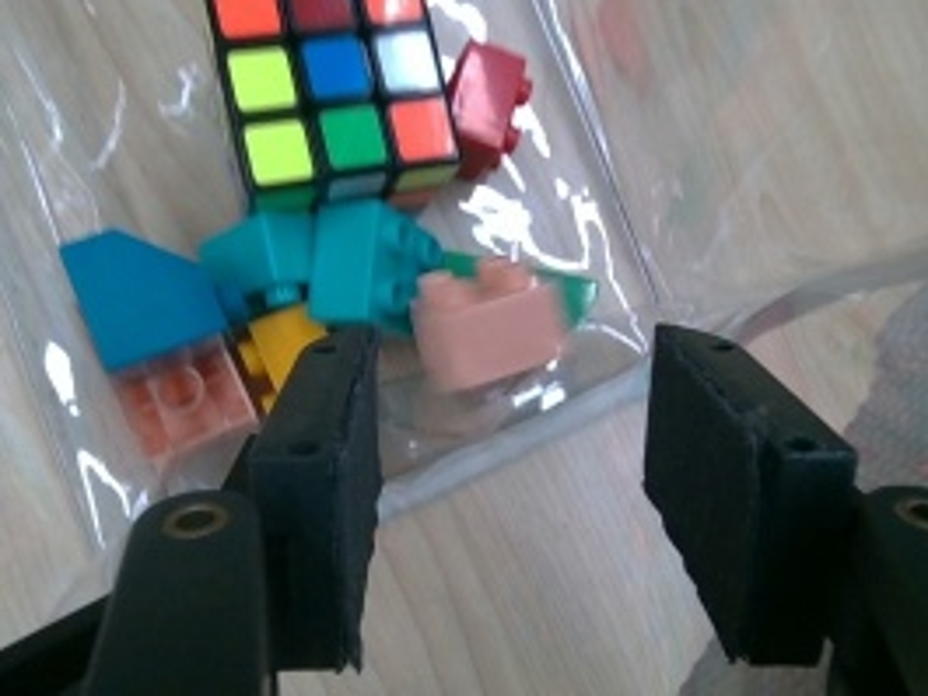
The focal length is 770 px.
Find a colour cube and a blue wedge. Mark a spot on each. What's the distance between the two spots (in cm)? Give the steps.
Colour cube: at (330, 78), depth ≈ 18.8 cm
Blue wedge: at (131, 302), depth ≈ 17.2 cm
Offset in the image plane ≈ 7.0 cm
Depth offset = 18.8 - 17.2 = 1.6 cm
Distance = √(offset in the image plane² + depth offset²) = √(7.0² + 1.6²) = 7.2 cm
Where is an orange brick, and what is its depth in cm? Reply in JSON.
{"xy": [183, 403], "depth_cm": 20.4}
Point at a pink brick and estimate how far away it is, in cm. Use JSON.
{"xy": [492, 330], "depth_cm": 20.1}
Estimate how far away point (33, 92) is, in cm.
22.6
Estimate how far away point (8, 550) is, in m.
0.21
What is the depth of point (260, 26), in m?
0.18
